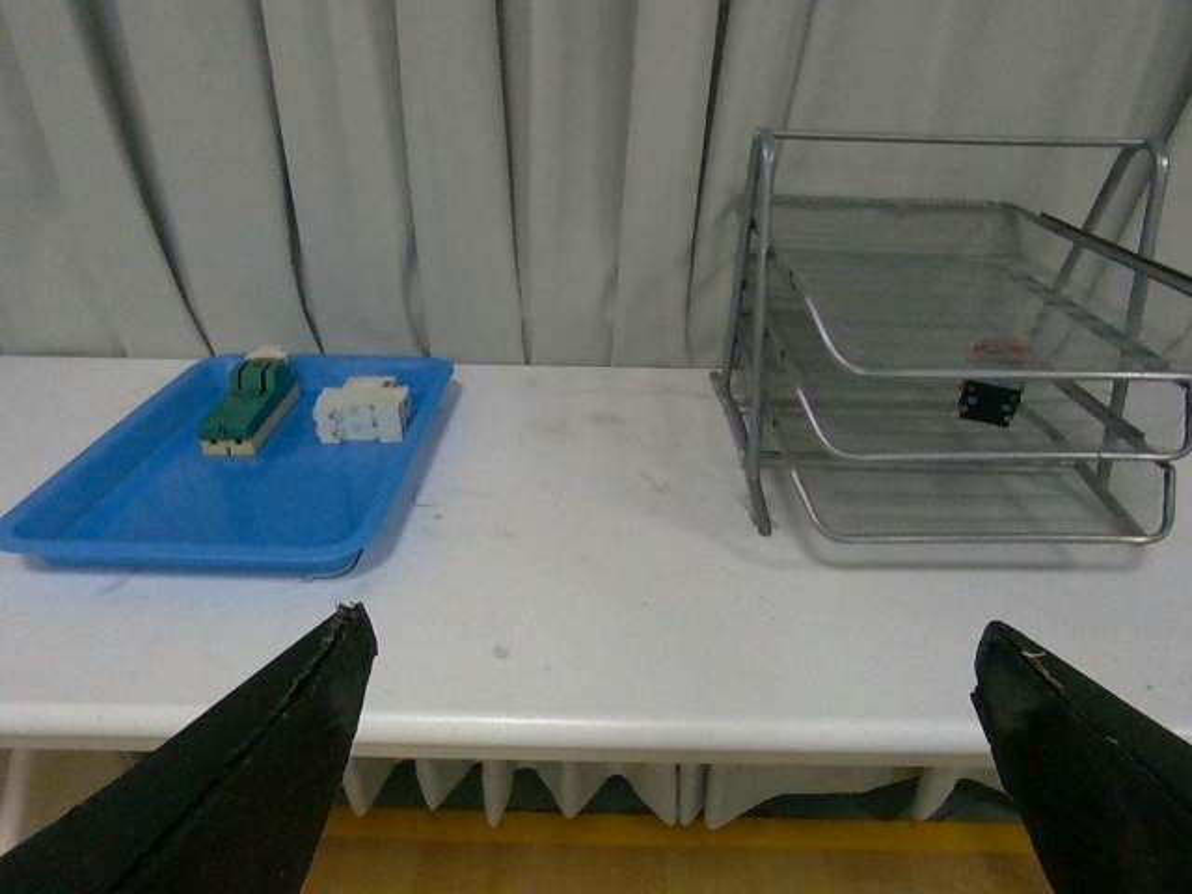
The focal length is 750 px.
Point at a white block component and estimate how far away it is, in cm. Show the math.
Location: (369, 408)
Opposite edges: (313, 409), (408, 409)
Size in the image = 408 - 313 = 95 px
Actual size: about 8.3 cm
Depth = focal length * actual size / size in the image = 750 * 8.3 / 95 = 65.5 cm
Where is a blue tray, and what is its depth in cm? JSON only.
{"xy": [142, 501], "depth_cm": 57.3}
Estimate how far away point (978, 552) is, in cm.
52.8
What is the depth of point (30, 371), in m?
0.76
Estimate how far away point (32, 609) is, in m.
0.47
